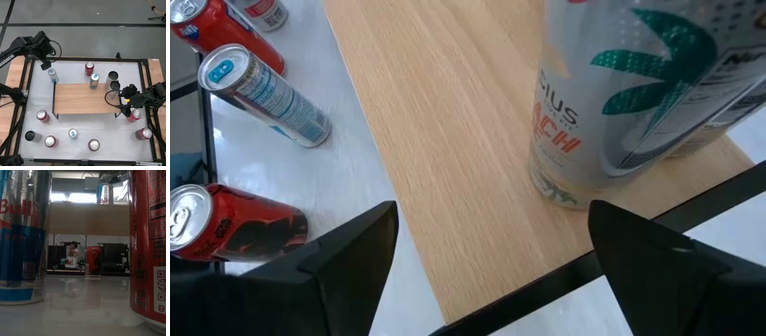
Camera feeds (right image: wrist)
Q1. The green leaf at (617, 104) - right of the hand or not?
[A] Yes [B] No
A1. [A] Yes

